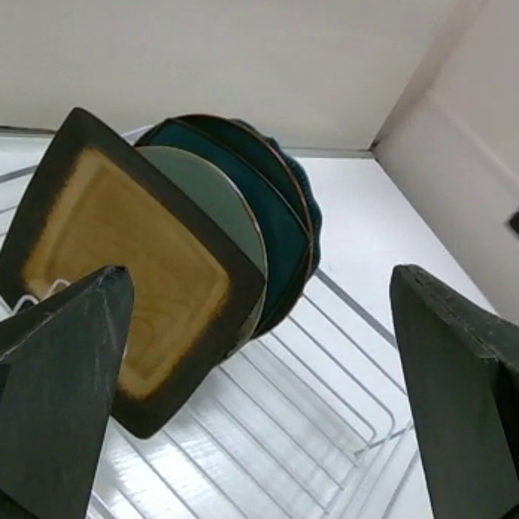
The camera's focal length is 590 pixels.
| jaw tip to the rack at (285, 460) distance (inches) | 17.7 |
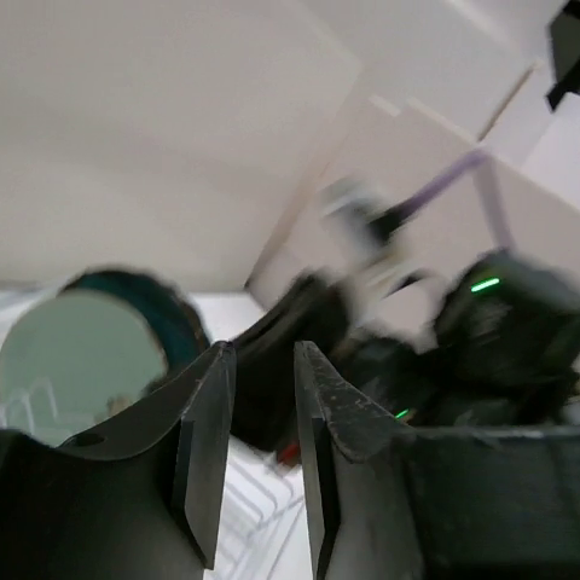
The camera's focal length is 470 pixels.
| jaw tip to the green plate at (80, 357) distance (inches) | 15.9 |
